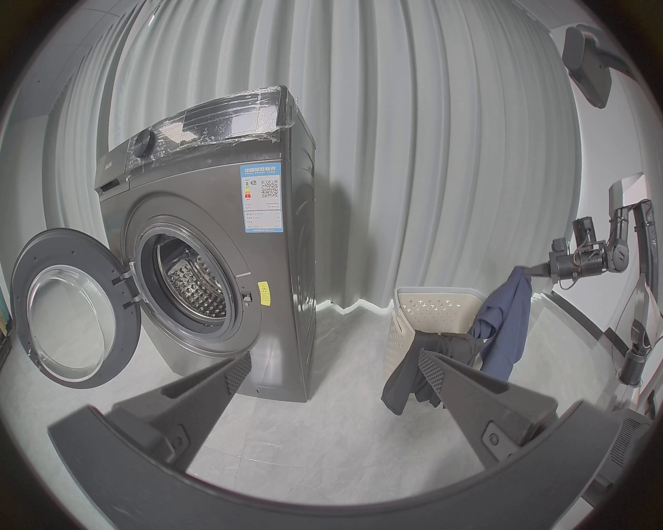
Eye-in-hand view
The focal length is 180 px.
> More than 2000 millimetres between the camera and the point at (x=438, y=240)? (yes/no)
no
> Measure the point at (x=401, y=149) to the point at (x=438, y=240), straight line. Use mm.
540 millimetres
> distance camera the point at (x=327, y=369)
Use mm.
691 millimetres
> Which one is more distant from the lens: the point at (x=196, y=170) or the point at (x=440, y=319)?
the point at (x=440, y=319)
> Estimate the depth separation of the point at (x=358, y=247) relative to the point at (x=419, y=388). Use mm.
485 millimetres
> I'd like the distance from the camera to the point at (x=401, y=149). Use mm.
699 millimetres
